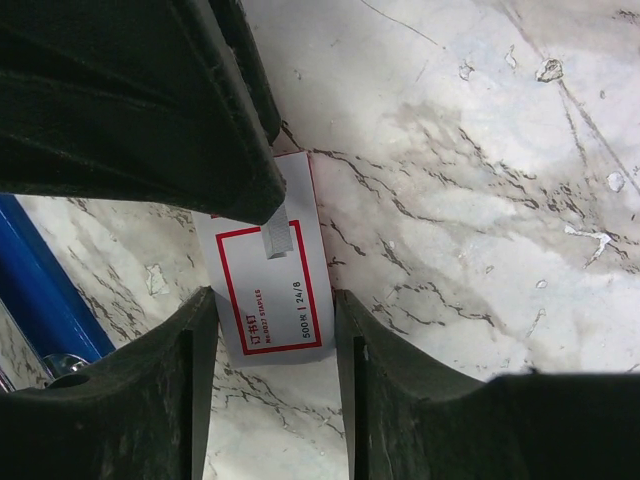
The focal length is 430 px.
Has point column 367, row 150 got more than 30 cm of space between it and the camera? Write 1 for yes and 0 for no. 0
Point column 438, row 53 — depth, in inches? About 5.3 in.
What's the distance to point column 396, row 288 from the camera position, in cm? It's about 15.2 cm away.
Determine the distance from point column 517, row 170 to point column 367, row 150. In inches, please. That's roughly 1.9 in.
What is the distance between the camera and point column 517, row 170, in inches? Looks like 5.6 in.
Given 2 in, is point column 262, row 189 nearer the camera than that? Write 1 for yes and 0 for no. 0
